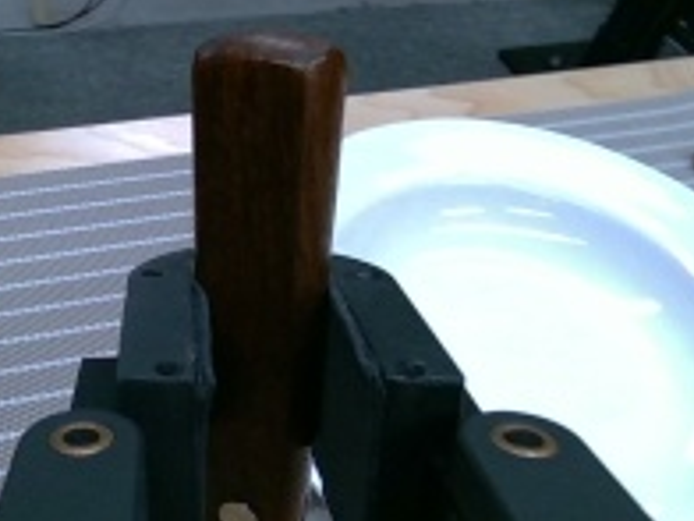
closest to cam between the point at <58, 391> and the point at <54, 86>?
The point at <58, 391>
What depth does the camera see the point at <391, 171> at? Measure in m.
About 0.318 meters
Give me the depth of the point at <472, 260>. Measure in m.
About 0.325 meters
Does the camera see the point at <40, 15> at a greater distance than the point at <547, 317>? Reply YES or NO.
YES
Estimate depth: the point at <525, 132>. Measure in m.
About 0.344 meters
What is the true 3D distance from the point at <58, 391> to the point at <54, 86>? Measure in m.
About 1.287 meters
